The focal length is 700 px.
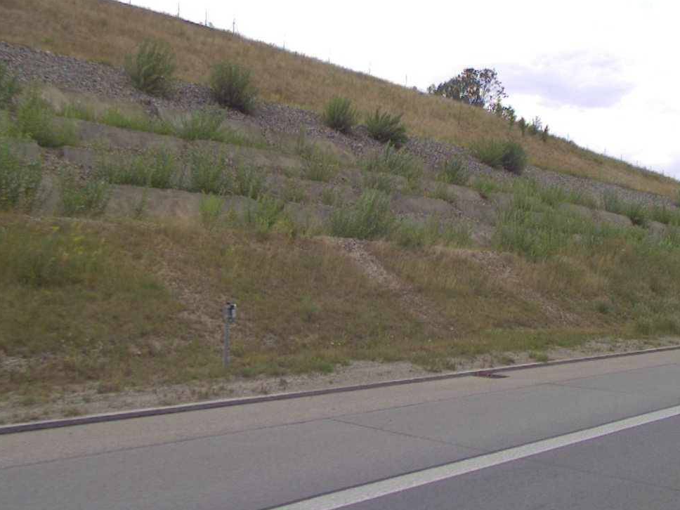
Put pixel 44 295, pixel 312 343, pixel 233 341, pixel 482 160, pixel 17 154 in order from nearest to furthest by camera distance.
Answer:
pixel 44 295 < pixel 233 341 < pixel 312 343 < pixel 17 154 < pixel 482 160

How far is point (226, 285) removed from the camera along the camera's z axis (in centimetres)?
1387

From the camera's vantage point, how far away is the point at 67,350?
9.93 meters

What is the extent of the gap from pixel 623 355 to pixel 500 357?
160 inches

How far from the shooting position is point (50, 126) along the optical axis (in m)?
20.0

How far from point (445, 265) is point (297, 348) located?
844 cm

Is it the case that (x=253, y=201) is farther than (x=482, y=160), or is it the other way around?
(x=482, y=160)

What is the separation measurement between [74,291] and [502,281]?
13002mm

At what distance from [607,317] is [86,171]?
15760 mm

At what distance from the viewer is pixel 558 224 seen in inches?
1207

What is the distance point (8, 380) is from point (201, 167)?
11890 mm

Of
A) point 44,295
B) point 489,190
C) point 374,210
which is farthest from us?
point 489,190

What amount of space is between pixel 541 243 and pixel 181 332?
16.4 meters

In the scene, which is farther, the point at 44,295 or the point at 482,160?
the point at 482,160

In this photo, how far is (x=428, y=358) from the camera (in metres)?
12.9

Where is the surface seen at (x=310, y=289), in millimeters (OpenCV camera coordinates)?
(-643, 735, 15082)

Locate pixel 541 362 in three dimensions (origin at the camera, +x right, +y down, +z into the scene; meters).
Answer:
(4.12, 2.12, 14.22)

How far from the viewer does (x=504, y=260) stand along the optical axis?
74.6 ft

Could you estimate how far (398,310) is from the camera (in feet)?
52.3

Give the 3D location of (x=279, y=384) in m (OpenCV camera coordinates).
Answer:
(-0.88, 1.83, 10.13)

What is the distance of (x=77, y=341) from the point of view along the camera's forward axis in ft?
33.6

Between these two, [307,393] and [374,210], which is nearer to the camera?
[307,393]

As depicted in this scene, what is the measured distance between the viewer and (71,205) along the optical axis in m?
15.7
